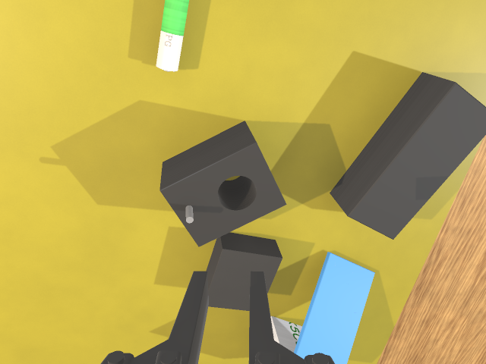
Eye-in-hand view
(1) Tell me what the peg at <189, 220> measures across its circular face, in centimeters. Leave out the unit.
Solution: 0.5
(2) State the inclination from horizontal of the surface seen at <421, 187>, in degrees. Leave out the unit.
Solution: 0
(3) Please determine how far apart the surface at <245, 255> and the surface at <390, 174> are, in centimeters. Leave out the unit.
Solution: 12.9
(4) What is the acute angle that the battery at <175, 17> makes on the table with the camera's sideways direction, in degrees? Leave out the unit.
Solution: 76
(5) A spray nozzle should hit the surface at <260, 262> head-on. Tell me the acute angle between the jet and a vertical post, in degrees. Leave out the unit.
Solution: 0
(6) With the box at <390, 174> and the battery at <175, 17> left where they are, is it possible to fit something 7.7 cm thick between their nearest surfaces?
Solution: Yes.
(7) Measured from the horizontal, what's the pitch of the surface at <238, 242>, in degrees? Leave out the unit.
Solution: 90
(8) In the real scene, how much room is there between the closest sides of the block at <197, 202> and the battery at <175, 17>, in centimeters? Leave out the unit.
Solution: 5.5
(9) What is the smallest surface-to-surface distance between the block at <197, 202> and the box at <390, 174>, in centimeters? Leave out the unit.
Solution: 5.5
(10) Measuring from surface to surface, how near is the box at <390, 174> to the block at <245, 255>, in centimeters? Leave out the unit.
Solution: 6.4
